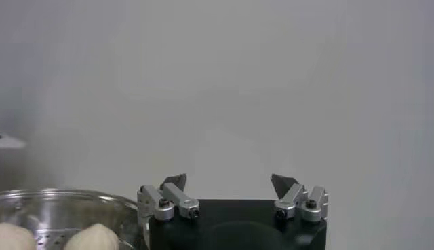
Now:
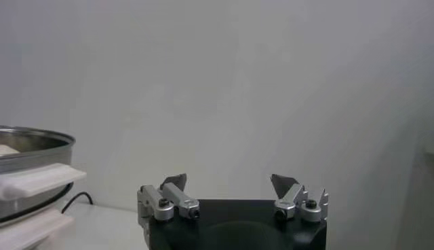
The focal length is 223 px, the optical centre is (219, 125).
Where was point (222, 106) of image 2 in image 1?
[334, 182]
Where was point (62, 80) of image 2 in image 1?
[159, 135]
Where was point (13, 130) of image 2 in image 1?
[111, 199]
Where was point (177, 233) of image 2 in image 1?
on the gripper
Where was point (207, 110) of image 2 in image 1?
[311, 184]
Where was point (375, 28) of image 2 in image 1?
out of view
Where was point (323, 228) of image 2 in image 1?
on the gripper
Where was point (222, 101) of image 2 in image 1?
[334, 175]
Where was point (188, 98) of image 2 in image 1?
[288, 166]
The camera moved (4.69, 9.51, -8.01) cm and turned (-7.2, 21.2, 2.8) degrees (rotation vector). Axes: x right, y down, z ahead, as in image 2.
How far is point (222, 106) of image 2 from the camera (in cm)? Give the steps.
Match in image 1: (334, 182)
Lens distortion: small
Without the rotation = (334, 182) rotated by (7.2, -21.2, -2.8) degrees = (243, 145)
Shift in y = 145 - 106 = 39 px
Pixels from centre = 145 - 125 = 20 px
Depth = (focal length · move down - pixels from centre · move ahead) / shift = (223 · 9.51 - 20 · (-8.01)) / 39 = (2120.73 - (-160.2)) / 39 = 2280.93 / 39 = 58.5 cm
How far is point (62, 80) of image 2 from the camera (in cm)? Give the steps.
Match in image 1: (159, 135)
Lens distortion: small
Without the rotation = (159, 135) rotated by (7.2, -21.2, -2.8) degrees = (55, 112)
Shift in y = 112 - 80 = 32 px
Pixels from centre = 112 - 125 = -13 px
Depth = (focal length · move down - pixels from centre · move ahead) / shift = (223 · 9.51 - (-13) · (-8.01)) / 32 = (2120.73 - 104.13) / 32 = 2016.6 / 32 = 63.0 cm
